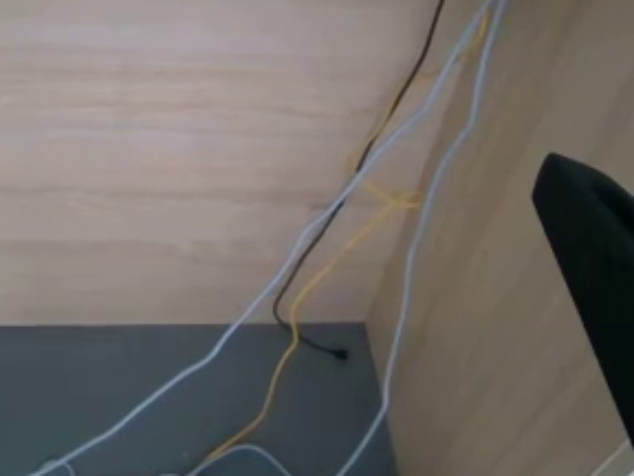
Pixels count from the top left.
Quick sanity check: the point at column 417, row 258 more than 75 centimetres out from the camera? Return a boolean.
True
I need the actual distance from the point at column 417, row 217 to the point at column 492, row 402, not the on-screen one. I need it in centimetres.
Best guess: 28.2 centimetres.
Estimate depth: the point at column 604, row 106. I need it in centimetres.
Roughly 67.2 centimetres.
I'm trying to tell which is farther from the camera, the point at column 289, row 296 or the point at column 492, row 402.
The point at column 289, row 296, it's more distant.
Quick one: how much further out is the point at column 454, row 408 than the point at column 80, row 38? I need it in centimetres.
Around 17.0 centimetres, I think.
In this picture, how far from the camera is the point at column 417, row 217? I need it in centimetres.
Approximately 104.7 centimetres.
